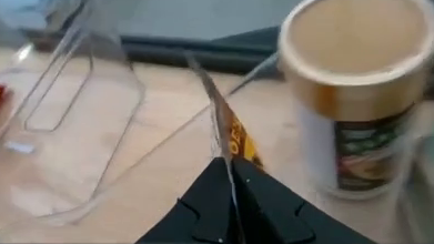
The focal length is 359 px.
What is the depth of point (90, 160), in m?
0.305
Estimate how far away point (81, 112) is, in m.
0.344
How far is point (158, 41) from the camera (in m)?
0.340
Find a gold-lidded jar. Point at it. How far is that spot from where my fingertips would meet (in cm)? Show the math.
Where the fingertips would meet: at (228, 170), depth ~ 10.9 cm
Gold-lidded jar: at (361, 87), depth ~ 13.0 cm
Ahead = object depth - fingertip depth = 13.0 - 10.9 = 2.1 cm
Right of the fingertips ~ 5.1 cm
Down from the fingertips ~ -2.7 cm
Distance = sqrt(ahead**2 + right**2 + down**2) = sqrt(2.1**2 + 5.1**2 + (-2.7)**2) = 6.1 cm
